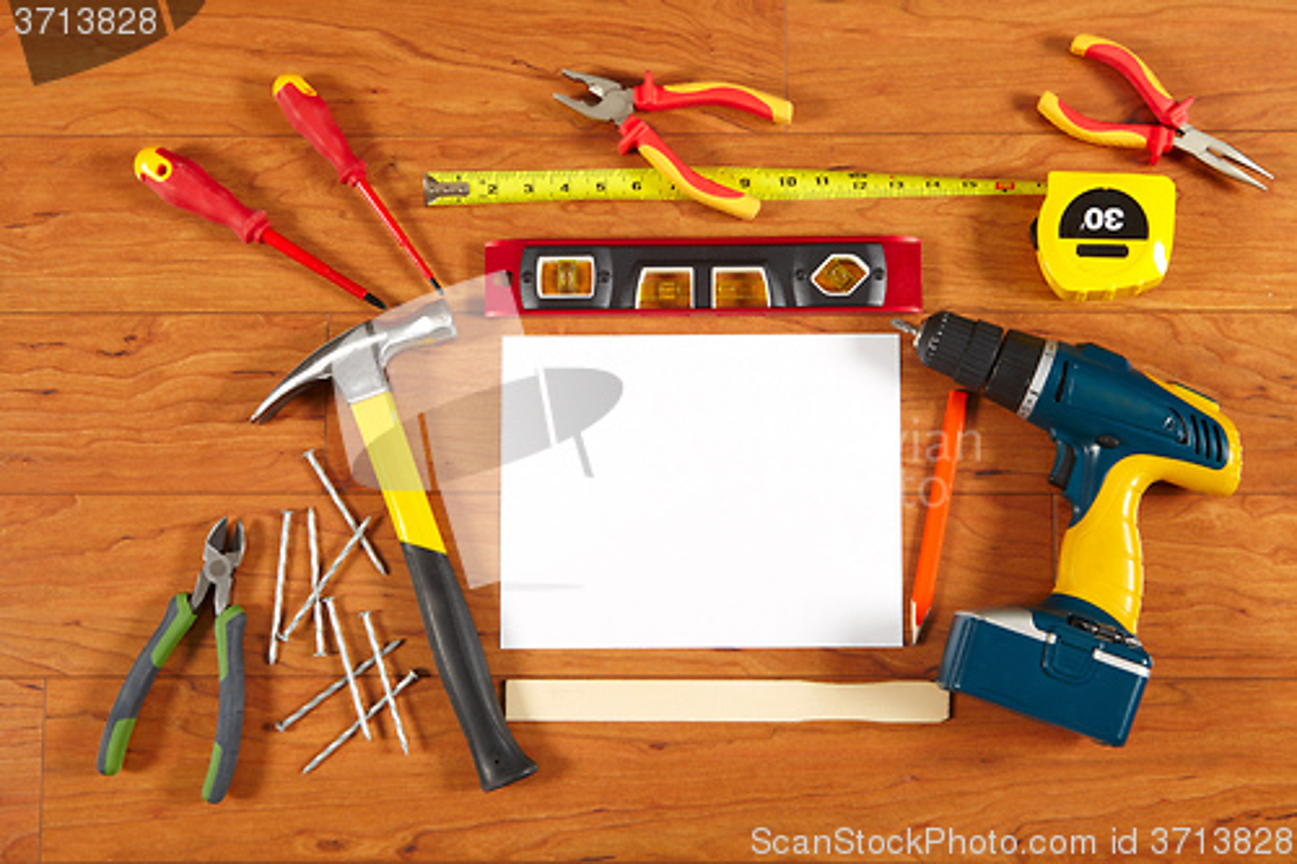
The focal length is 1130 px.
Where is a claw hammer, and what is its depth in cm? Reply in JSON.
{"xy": [413, 517], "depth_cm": 69.6}
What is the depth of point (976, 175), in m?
0.741
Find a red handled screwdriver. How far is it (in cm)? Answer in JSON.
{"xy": [226, 211], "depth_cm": 71.6}
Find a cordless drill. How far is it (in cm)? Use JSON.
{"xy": [1098, 540], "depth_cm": 68.0}
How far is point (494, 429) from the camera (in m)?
0.734
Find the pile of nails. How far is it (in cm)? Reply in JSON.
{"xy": [330, 611], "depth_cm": 72.0}
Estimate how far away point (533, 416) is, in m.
0.732
